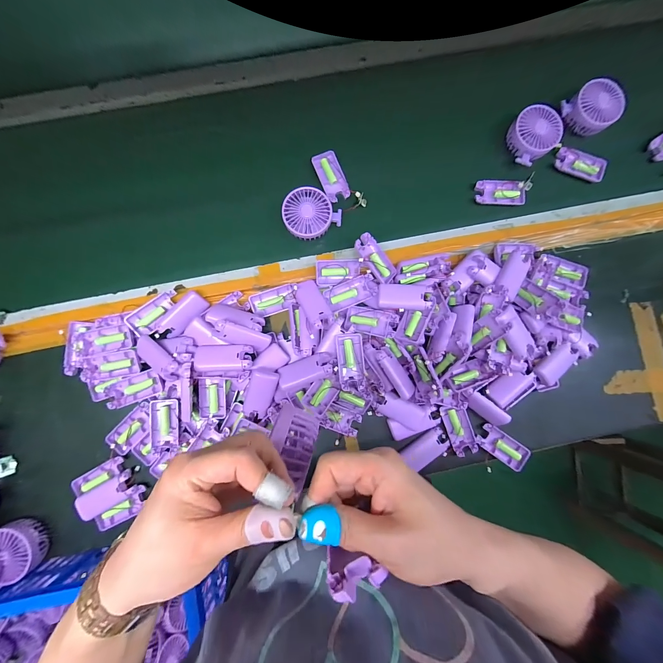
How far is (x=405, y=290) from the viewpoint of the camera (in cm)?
50.0

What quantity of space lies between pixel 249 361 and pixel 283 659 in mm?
350

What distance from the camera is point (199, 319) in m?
0.49

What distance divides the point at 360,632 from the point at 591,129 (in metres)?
0.82

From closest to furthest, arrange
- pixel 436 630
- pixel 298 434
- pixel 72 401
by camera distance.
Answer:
1. pixel 436 630
2. pixel 298 434
3. pixel 72 401

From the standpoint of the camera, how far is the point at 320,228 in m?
0.51

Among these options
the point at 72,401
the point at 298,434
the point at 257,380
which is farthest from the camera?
the point at 72,401

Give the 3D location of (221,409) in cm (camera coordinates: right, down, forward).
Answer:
(-19.1, 13.5, 50.0)

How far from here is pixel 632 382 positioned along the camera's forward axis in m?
0.54

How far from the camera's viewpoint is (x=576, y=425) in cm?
57.5

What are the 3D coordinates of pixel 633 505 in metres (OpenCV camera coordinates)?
(1.020, 0.587, 0.970)

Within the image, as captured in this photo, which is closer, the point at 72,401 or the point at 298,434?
the point at 298,434

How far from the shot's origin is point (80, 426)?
0.54 m

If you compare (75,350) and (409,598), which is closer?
(409,598)

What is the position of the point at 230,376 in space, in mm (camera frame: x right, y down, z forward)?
(-172, 76, 486)

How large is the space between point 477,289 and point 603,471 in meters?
1.07

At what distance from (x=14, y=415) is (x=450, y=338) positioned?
0.78 metres

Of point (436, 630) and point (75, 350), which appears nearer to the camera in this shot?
point (436, 630)

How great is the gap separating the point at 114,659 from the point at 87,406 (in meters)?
0.47

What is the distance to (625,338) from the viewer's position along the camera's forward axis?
542 millimetres

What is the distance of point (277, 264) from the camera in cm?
52.8

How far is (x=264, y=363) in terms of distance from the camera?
511 millimetres

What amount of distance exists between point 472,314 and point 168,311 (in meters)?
0.53
